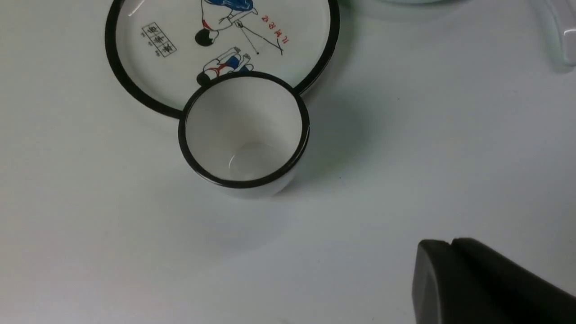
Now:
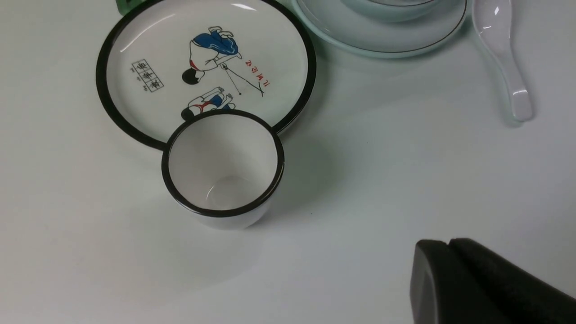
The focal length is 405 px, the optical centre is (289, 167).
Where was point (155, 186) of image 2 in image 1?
[176, 156]
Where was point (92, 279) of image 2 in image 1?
[119, 255]
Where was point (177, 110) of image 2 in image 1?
[192, 75]
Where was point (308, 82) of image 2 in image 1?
[331, 36]
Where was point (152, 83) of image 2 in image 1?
[164, 48]
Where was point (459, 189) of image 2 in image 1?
[503, 145]
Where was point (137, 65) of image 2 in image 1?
[148, 29]
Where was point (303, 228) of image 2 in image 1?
[332, 195]
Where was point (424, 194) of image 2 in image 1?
[463, 152]
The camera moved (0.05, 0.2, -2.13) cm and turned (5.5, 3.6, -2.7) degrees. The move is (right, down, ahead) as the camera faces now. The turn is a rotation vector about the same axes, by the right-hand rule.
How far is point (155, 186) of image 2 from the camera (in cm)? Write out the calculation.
In image 1: (176, 156)
Lens distortion: small
Corrected for the turn = (176, 156) rotated by (-5.5, -3.6, 2.7) degrees = (148, 189)
Shift in x = 148 - 155 = -7 px, too small to triangulate
Estimated depth ≈ 32.8 cm
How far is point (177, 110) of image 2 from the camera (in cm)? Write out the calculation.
In image 1: (192, 75)
Lens distortion: small
Corrected for the turn = (192, 75) rotated by (-5.5, -3.6, 2.7) degrees = (170, 109)
Shift in x = 170 - 177 = -7 px, too small to triangulate
Estimated depth ≈ 35.3 cm
